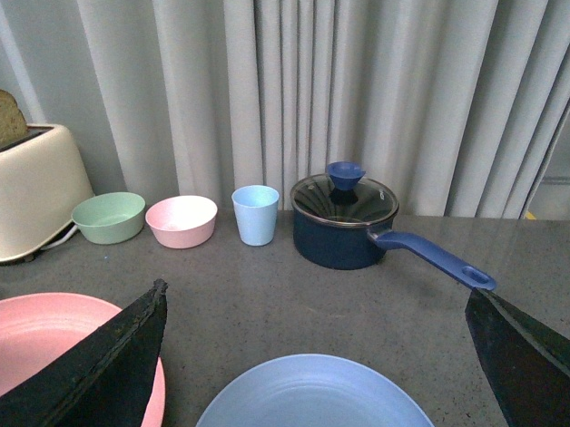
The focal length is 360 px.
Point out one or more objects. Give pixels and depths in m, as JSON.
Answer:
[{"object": "light blue plate", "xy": [311, 393], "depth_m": 0.360}]

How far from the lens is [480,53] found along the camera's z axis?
53.3 cm

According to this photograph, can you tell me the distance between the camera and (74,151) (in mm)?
638

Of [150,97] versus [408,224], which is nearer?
[150,97]

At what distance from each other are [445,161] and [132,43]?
22.32 inches

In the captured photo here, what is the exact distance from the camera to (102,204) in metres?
0.659

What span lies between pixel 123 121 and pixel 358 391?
0.559 metres

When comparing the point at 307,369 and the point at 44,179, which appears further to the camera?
the point at 44,179

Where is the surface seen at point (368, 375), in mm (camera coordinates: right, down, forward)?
(84, 164, 361)

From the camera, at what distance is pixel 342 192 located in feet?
1.921

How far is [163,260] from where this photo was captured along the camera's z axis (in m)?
0.568

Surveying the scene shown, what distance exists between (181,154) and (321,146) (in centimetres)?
25.3

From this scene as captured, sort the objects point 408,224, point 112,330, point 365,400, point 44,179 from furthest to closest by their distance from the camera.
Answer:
point 408,224 → point 44,179 → point 365,400 → point 112,330

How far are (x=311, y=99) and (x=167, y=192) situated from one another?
0.350m

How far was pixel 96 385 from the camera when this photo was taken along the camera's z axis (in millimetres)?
67

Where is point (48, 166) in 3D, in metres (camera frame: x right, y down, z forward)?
(-0.383, -0.077, 0.581)

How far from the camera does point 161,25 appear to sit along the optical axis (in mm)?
535

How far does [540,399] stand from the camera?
75 mm
